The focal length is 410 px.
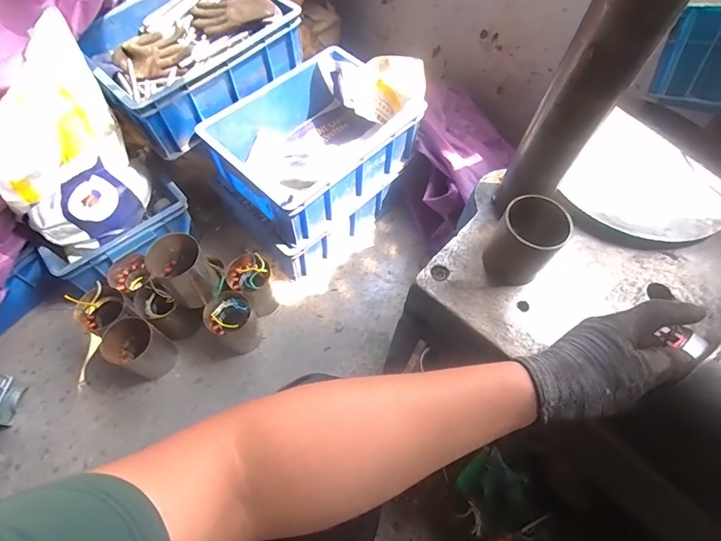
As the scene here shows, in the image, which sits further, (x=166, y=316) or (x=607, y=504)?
(x=166, y=316)

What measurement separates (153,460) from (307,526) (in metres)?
0.12

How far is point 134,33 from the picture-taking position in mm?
868

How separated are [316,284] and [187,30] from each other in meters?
0.61

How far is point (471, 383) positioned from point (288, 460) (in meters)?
0.15

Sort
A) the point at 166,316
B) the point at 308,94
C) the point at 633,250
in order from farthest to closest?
the point at 308,94 → the point at 166,316 → the point at 633,250

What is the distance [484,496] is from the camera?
0.72 metres

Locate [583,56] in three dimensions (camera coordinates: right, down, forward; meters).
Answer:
(0.194, -0.186, 0.352)

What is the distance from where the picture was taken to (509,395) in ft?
1.04

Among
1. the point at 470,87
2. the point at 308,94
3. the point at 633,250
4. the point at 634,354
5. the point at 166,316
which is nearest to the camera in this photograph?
the point at 634,354

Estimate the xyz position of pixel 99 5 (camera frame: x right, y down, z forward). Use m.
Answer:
(-0.500, -0.508, 0.777)

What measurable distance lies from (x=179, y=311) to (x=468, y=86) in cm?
96.3

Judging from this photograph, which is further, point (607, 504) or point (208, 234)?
point (208, 234)

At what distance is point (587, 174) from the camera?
54.0 centimetres

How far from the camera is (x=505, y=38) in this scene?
0.98 m

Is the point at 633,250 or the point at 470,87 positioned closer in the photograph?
the point at 633,250

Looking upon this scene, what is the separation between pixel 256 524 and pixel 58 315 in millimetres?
853

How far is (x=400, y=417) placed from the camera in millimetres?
313

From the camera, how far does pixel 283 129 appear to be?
97.7cm

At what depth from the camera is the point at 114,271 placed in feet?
2.84

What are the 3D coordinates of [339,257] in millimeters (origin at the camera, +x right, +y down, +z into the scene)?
(-51, -32, 995)

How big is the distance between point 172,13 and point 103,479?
97.2 centimetres

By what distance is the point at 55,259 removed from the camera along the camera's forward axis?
2.764 feet
